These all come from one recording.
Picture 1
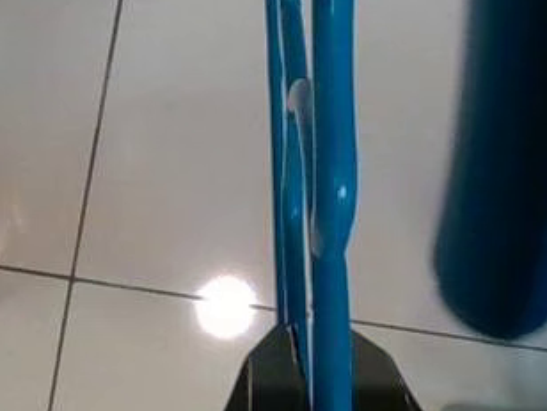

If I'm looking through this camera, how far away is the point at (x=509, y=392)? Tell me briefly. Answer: 73.2 centimeters, roughly.
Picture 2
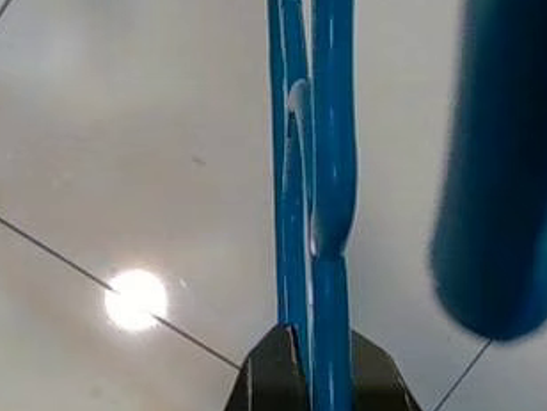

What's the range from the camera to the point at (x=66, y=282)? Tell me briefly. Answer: Around 63.1 centimeters.
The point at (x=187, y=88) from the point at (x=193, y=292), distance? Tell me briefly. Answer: About 18.1 centimeters, straight-line.
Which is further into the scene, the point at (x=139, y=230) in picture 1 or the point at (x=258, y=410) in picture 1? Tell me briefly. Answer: It's the point at (x=139, y=230) in picture 1.
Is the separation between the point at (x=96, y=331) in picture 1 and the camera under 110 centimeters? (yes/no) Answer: yes
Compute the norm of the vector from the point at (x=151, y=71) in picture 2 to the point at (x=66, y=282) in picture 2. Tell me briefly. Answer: roughly 19.9 centimeters
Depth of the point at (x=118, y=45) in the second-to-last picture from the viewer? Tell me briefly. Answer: I'd estimate 61.4 centimeters.
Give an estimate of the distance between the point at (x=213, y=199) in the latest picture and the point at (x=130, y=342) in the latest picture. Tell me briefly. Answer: Roughly 15.2 centimeters in a straight line.
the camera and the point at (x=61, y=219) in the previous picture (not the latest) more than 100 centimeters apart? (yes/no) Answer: no
